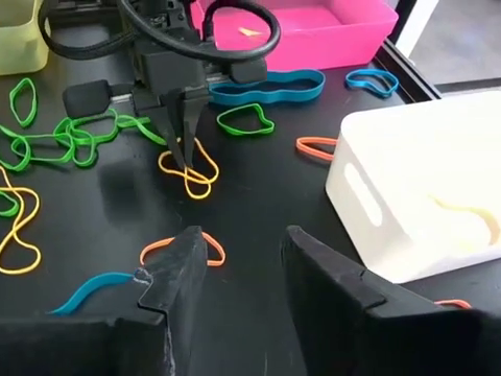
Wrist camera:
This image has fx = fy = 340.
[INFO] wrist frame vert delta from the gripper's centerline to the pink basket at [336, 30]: Up 8.9 centimetres
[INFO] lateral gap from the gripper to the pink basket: Right 14.0 centimetres
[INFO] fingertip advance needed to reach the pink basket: 37.0 centimetres
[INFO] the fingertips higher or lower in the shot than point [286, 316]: Higher
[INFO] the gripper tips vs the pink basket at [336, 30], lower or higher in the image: Lower
